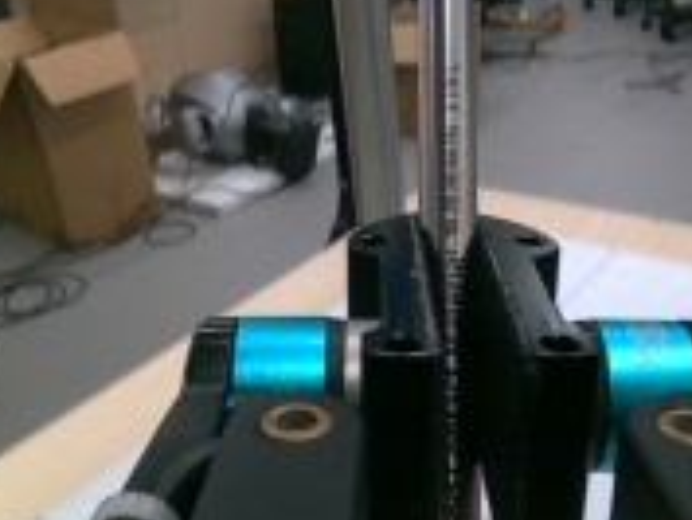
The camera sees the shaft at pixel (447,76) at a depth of 0.1 meters.
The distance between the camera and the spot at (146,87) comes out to 2.9 meters.
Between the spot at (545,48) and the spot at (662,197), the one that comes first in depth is the spot at (662,197).
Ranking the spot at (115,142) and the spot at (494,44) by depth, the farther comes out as the spot at (494,44).
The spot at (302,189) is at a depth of 2.5 meters.
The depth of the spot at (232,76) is 2.6 meters.
